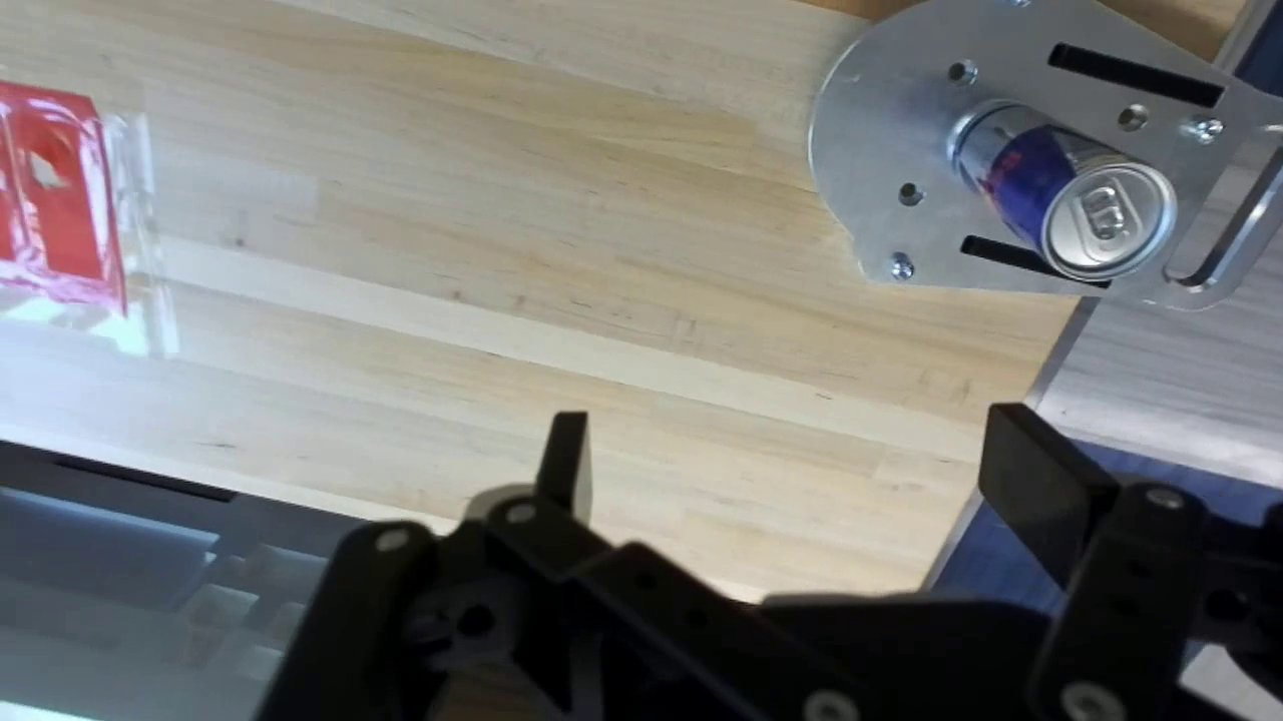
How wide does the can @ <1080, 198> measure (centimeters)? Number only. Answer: 5.8
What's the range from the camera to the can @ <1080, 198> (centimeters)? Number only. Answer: 31.5
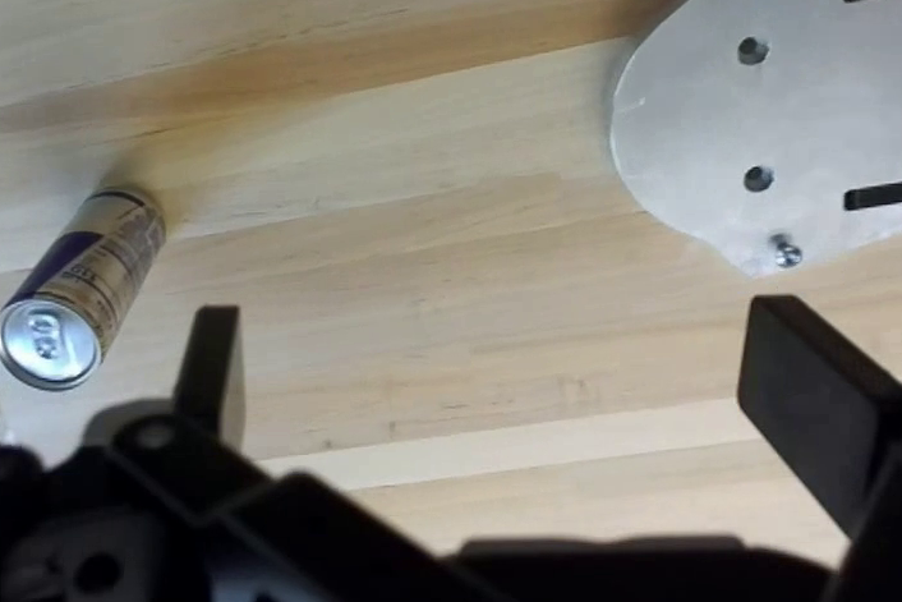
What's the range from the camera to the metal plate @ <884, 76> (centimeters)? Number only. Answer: 46.5
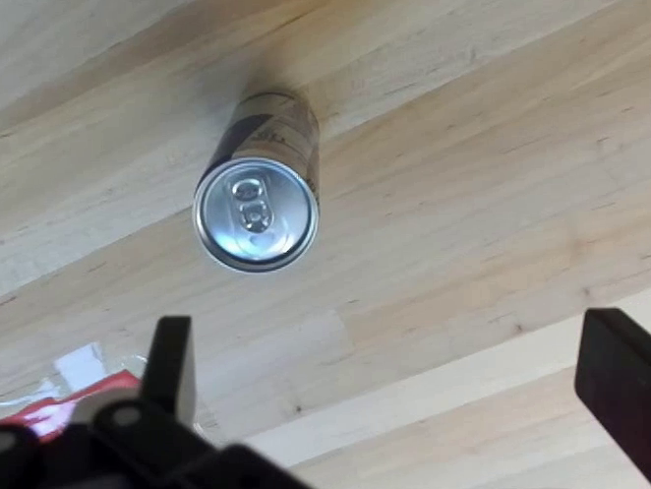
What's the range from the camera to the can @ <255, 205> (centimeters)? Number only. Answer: 29.2
